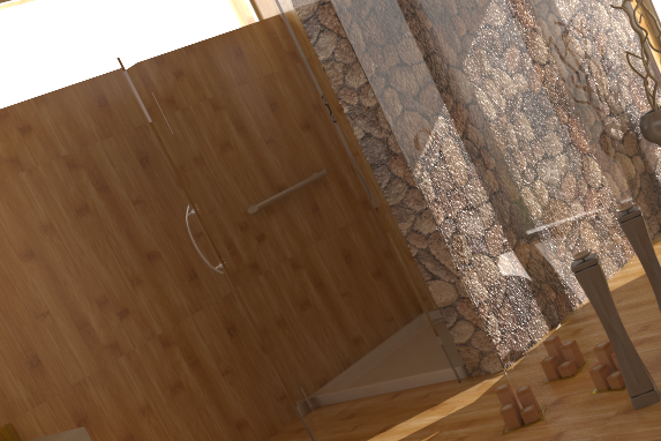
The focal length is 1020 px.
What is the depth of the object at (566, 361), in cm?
355.2
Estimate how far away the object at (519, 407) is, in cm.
329.0
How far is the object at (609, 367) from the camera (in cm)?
322.3
